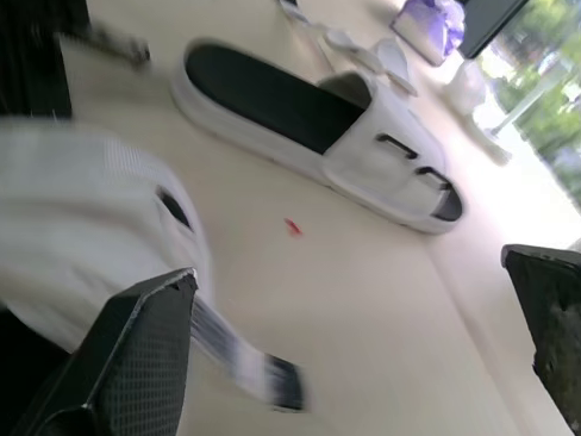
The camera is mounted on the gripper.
What's the difference between how far point (255,66) is and how far point (130,435) is from the camera, in millimeters? Roughly is fine. -> Roughly 257 millimetres farther from the camera.
Is point (569,375) out past 50 millimetres from the camera? -> yep
Checking: how far is point (241,166) from point (204,67), in millimeters? Roughly is fine. -> ~68 millimetres
Tell me if point (283,122) is beyond 150 millimetres from the camera. -> yep
